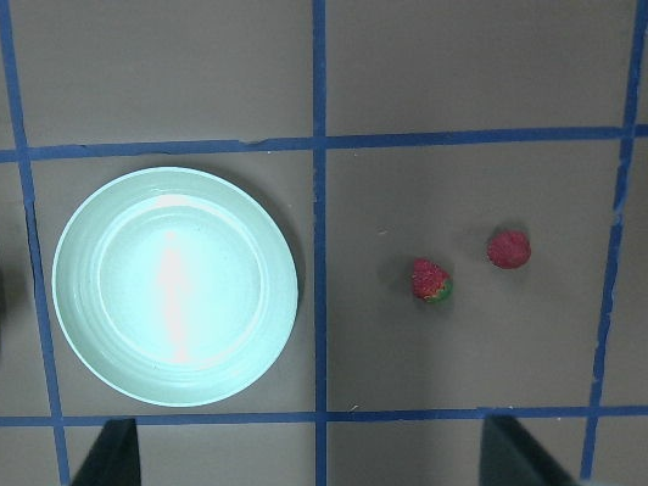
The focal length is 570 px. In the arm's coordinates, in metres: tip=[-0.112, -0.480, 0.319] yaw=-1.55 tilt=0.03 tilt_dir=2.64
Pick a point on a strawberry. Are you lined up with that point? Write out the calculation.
Strawberry: at (433, 285)
Where the gripper would land: (295, 249)
Gap right in the image ≈ 0.106 m
Gap up in the image ≈ -0.025 m
Image right, in the arm's axes = (cos(yaw), sin(yaw)) = (cos(-1.55), sin(-1.55)) = (0.021, -1.000)
Image up, in the arm's axes = (-sin(yaw), cos(yaw)) = (1.000, 0.021)
Move = gap right × image right + gap up × image up = 0.106 × (0.021, -1.000) + (-0.025) × (1.000, 0.021) = (-0.023, -0.107) m
Goal = tip + move = (-0.112, -0.480) + (-0.023, -0.107) = (-0.135, -0.587) m
Distance to move = √((-0.023)² + (-0.107)²) = 0.109 m
Lined up (within 0.02 m)? 0.109 ≥ 0.02, so no
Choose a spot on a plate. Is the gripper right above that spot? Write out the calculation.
Plate: at (176, 292)
Where the gripper would land: (295, 249)
Gap right in the image ≈ -0.101 m
Gap up in the image ≈ -0.034 m
Image right, in the arm's axes = (cos(yaw), sin(yaw)) = (cos(-1.55), sin(-1.55)) = (0.021, -1.000)
Image up, in the arm's axes = (-sin(yaw), cos(yaw)) = (1.000, 0.021)
Move = gap right × image right + gap up × image up = -0.101 × (0.021, -1.000) + (-0.034) × (1.000, 0.021) = (-0.036, 0.100) m
Goal = tip + move = (-0.112, -0.480) + (-0.036, 0.100) = (-0.148, -0.380) m
Distance to move = √((-0.036)² + 0.100²) = 0.106 m
Lined up (within 0.02 m)? 0.106 ≥ 0.02, so no
